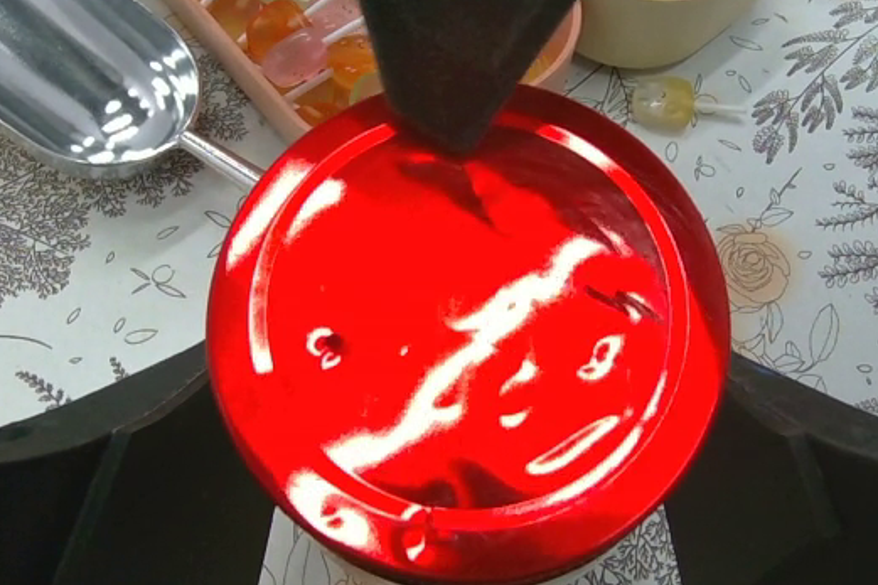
- How far from the tips of my gripper is the metal scoop at (x=68, y=63)? (in centimetres)
- Distance is 16.3cm.
- how far left-right is the beige dish at (x=629, y=29) relative to the hand
(in centimetres)
- My estimate is 5.3cm right.
- Along the approach direction, how far must the gripper still advance to reach the beige dish at (x=629, y=29)? (in centimetres)
- About 11.5cm, forward only.
- How far are the gripper fingertips from the red lid? (in centimetres)
- 7.4cm in a straight line.
